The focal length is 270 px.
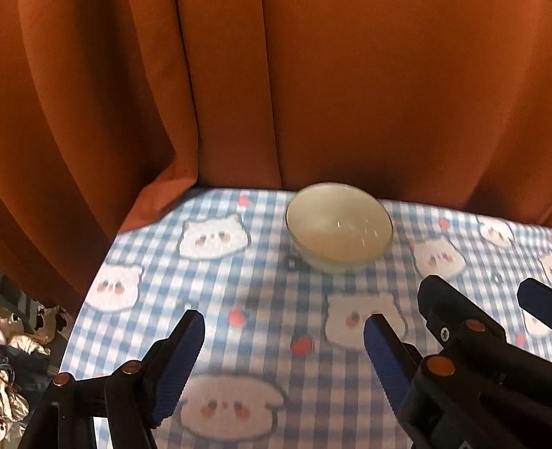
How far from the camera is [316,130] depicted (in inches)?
13.58

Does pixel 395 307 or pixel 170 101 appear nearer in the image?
pixel 170 101

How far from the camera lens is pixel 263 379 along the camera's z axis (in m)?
0.242

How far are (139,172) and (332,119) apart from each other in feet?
1.168

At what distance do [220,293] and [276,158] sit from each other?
208 mm

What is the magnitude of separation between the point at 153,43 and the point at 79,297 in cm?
76.9

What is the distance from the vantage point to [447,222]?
0.394 m

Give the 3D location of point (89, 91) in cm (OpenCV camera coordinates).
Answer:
(-27.3, -20.2, 28.3)

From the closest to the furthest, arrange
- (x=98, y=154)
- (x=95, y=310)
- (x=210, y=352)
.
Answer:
1. (x=210, y=352)
2. (x=95, y=310)
3. (x=98, y=154)

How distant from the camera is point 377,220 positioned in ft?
1.027

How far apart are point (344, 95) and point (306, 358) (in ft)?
1.024

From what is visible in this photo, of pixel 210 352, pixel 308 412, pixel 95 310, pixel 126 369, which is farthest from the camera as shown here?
pixel 95 310

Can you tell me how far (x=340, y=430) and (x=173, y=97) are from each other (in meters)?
0.404

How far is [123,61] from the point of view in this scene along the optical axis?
29.7cm

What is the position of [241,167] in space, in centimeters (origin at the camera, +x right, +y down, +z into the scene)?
(-5.2, -8.7, 39.7)

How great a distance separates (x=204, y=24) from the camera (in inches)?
8.54

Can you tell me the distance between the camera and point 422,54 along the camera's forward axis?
231mm

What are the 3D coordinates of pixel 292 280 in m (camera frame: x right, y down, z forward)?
(0.021, 0.069, 0.326)

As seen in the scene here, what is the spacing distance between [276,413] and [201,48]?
1.294 ft

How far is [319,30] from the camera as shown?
0.763 ft

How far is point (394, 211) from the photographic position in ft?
1.340

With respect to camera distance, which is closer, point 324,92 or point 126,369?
point 126,369
